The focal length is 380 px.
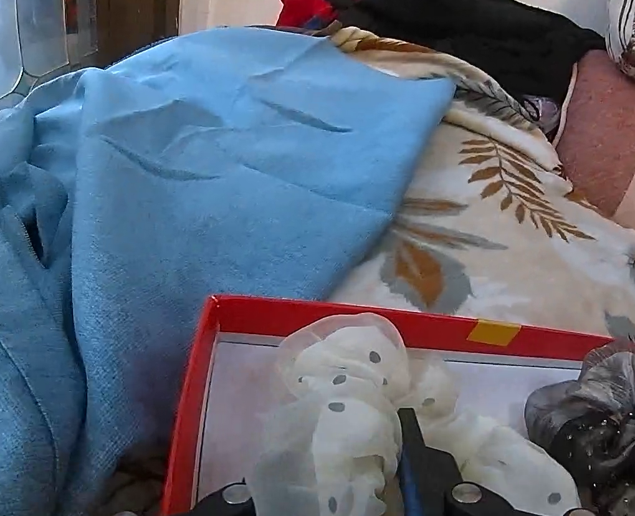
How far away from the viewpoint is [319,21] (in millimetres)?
523

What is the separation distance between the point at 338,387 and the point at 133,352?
72 mm

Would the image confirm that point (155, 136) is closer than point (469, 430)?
No

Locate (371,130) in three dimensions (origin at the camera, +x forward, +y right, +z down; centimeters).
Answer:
(32.0, 4.5, -11.2)

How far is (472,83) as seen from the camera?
0.42 m

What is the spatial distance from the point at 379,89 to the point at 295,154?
15.3 centimetres

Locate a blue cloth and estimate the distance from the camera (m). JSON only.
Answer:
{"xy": [141, 184], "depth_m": 0.195}

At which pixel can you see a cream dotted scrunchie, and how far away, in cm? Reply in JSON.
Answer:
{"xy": [340, 440], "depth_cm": 8.5}

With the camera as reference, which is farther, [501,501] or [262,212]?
[262,212]

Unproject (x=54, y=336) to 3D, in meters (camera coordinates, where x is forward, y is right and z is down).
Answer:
(0.113, -0.096, 0.023)

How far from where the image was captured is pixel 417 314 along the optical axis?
5.99 inches

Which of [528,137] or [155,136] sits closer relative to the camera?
[155,136]

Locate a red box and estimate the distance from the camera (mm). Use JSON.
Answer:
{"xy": [185, 434], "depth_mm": 109}

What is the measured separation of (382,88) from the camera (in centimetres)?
37.2

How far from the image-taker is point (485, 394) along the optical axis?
0.501 feet

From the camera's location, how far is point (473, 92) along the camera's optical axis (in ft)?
1.37

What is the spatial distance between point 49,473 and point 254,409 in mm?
82

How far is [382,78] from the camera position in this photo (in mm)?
391

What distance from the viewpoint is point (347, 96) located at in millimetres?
357

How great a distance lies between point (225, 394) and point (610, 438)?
0.15 metres
